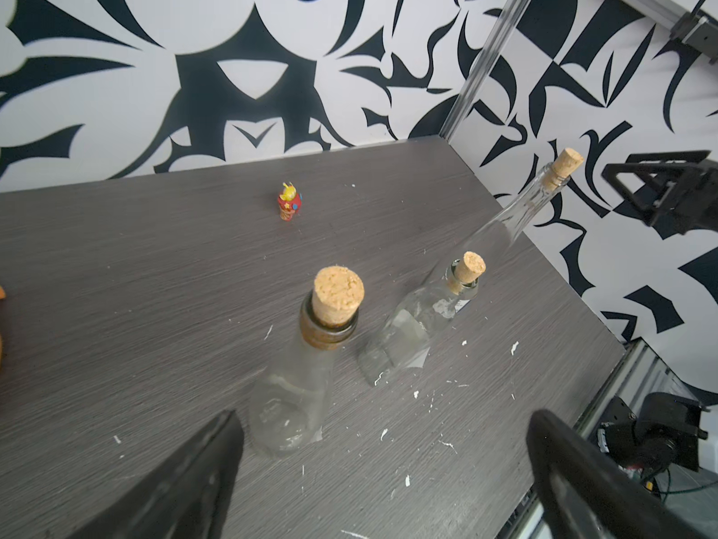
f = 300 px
[request] Is point <412, 179> nearer the camera than point <552, 475> is?
[reply] no
[request] depth check: point <436, 416> vs point <604, 333>, which is farther
[reply] Probably point <604, 333>.
[request] From the camera, how far is point <712, 516>?
[reply] Maybe 48.7 centimetres.
[request] Find the depth of point <592, 342>.
[reply] 62.7 centimetres from the camera.
[request] How much distance separates the camera from point <334, 51>?
[reply] Looks like 56.2 centimetres.
[request] how far between point <712, 516> and point <334, 51>
[reply] About 102.1 centimetres, straight-line.
